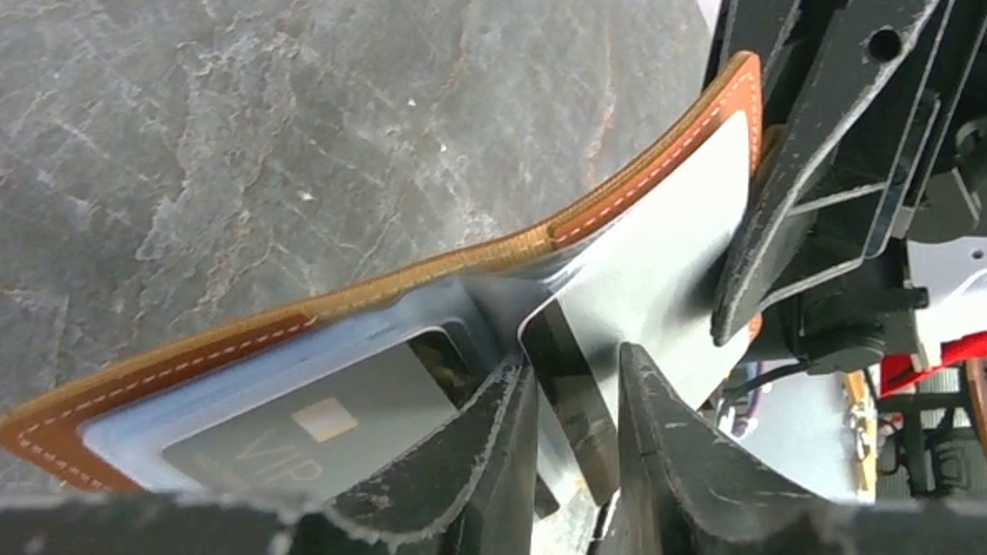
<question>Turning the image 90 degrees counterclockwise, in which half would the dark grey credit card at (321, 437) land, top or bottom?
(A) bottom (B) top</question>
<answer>(A)</answer>
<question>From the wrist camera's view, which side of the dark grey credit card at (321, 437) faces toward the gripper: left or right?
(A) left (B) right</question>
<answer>(B)</answer>
